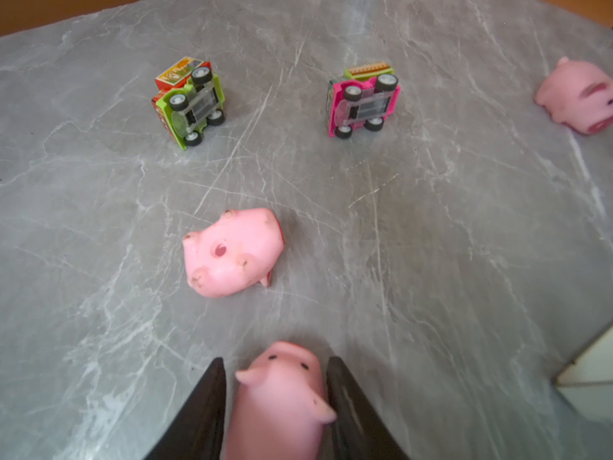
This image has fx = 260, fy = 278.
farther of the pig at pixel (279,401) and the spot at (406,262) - The spot at (406,262).
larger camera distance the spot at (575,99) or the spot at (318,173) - The spot at (575,99).
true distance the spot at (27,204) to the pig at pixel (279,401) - 17.3 cm.
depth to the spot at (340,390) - 7.8 cm.
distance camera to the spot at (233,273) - 10.0 cm.
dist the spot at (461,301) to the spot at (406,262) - 2.8 cm.
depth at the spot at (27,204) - 13.0 cm.
